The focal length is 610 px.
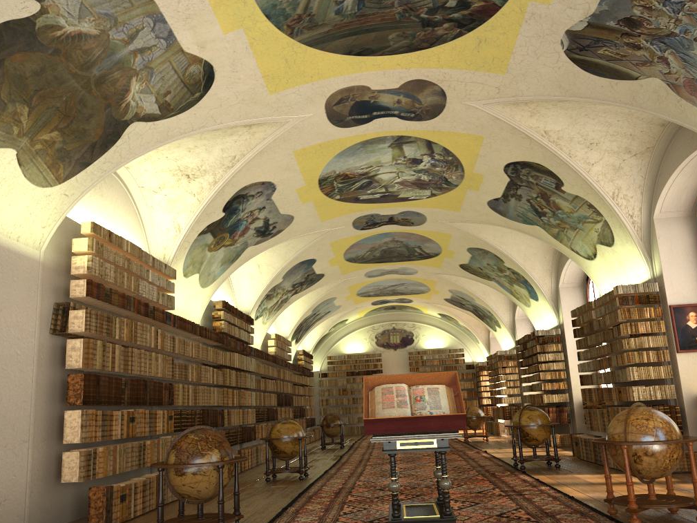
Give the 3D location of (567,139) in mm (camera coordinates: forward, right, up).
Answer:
(12643, 4507, 2514)

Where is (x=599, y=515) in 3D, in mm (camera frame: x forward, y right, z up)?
(7959, 3298, -3325)

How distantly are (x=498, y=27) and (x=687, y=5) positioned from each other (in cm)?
270

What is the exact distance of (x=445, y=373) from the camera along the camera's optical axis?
26.4 ft

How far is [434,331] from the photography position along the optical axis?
127ft

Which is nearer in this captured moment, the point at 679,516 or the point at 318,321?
the point at 679,516

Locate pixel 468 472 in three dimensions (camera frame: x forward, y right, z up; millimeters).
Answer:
(13731, 2699, -4758)

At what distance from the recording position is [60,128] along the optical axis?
8.74 meters

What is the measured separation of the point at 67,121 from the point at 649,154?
36.0ft

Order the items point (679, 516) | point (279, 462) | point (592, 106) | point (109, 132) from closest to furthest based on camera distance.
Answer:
1. point (679, 516)
2. point (109, 132)
3. point (592, 106)
4. point (279, 462)

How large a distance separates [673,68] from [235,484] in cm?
868

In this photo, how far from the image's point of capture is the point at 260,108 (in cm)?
1148

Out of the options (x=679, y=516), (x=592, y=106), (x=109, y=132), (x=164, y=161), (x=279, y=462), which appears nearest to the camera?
(x=679, y=516)

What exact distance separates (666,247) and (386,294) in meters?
20.7

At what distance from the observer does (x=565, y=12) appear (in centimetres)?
898

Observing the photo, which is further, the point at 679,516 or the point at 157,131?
the point at 157,131

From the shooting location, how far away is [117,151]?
33.1ft

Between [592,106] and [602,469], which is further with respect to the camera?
[602,469]

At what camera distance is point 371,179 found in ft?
53.6

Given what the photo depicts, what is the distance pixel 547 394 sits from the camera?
2020cm

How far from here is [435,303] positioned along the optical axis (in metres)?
34.4

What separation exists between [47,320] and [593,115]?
34.4 ft

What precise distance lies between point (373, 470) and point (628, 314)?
707cm
